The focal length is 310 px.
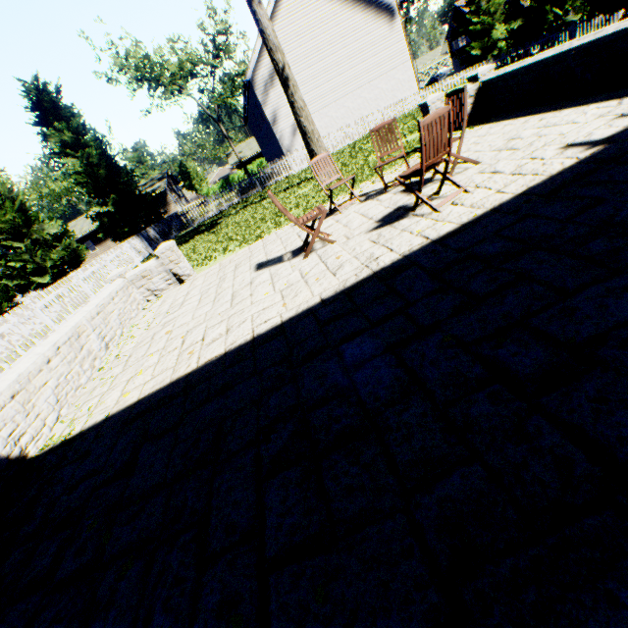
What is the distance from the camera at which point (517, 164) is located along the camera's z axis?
4.30m

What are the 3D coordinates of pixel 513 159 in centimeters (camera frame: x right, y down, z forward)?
(288, -223, 453)

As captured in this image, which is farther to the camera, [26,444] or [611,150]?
[26,444]

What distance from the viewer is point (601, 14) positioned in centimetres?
1702

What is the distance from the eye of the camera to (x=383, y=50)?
20.3 meters

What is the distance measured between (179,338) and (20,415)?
2000mm

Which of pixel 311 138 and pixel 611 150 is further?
pixel 311 138

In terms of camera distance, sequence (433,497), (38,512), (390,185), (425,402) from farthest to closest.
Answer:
(390,185)
(38,512)
(425,402)
(433,497)

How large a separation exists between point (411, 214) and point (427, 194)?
0.70 metres

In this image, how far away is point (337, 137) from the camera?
67.1ft

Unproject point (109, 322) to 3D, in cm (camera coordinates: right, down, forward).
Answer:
(-409, 17, 627)

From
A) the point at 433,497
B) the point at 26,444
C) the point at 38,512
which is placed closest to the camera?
the point at 433,497

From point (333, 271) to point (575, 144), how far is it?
3.43 m

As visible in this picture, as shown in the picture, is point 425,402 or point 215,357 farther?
point 215,357

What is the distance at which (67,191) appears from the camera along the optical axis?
65.1 meters

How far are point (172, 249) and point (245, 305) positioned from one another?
13.3 ft

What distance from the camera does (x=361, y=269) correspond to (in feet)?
12.6

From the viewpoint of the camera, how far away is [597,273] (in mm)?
2098

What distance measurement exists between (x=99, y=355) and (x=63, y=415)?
1.42 m

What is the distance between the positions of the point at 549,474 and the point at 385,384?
0.99 metres

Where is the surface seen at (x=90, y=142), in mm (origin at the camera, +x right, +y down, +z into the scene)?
(-15196, -11656, 21375)

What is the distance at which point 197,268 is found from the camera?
29.7 ft

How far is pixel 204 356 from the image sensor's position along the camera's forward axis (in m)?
3.84
